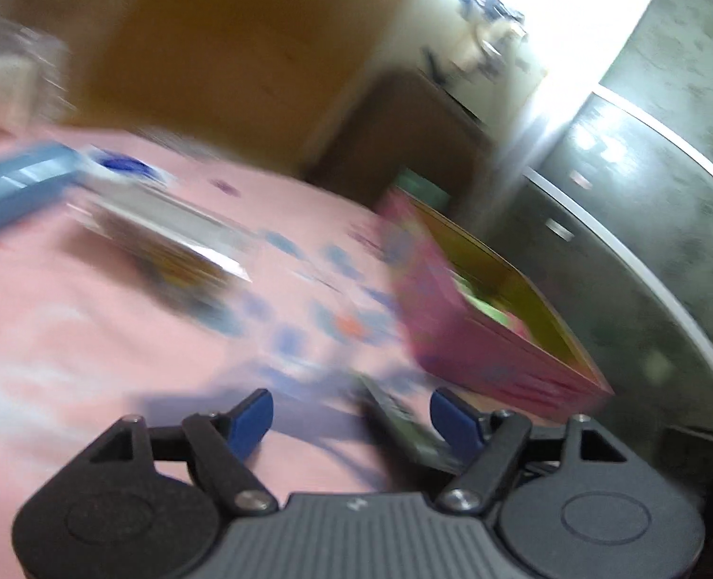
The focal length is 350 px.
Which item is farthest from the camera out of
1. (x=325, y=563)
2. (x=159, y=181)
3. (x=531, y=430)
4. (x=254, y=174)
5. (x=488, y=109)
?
(x=488, y=109)

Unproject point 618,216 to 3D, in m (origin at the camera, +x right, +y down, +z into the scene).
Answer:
(0.498, -0.149, 0.527)

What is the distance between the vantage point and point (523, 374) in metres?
0.292

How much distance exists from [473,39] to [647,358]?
2.061 ft

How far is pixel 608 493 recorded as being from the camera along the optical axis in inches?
1.87

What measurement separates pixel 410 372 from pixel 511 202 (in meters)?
0.586

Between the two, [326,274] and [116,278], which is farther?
[326,274]

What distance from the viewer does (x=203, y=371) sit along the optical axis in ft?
0.527

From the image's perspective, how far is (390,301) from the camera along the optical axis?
0.339m

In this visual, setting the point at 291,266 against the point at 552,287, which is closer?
the point at 291,266

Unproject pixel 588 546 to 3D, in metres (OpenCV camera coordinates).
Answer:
(0.039, 0.042, 0.037)

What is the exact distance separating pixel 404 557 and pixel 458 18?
25.35 inches

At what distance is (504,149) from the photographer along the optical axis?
0.698m

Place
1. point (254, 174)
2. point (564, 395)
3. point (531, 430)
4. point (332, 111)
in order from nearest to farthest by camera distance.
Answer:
point (531, 430)
point (564, 395)
point (254, 174)
point (332, 111)

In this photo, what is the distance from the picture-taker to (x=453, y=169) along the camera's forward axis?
0.649 metres

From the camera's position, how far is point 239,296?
0.734ft

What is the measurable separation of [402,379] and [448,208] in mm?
566

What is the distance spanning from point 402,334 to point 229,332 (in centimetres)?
15.6

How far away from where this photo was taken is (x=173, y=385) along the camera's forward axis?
14.4cm

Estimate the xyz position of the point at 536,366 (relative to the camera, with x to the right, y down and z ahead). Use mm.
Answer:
(166, 68, 289)

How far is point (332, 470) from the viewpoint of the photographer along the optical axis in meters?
0.157

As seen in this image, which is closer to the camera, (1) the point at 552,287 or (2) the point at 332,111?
(2) the point at 332,111

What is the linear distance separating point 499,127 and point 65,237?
770mm
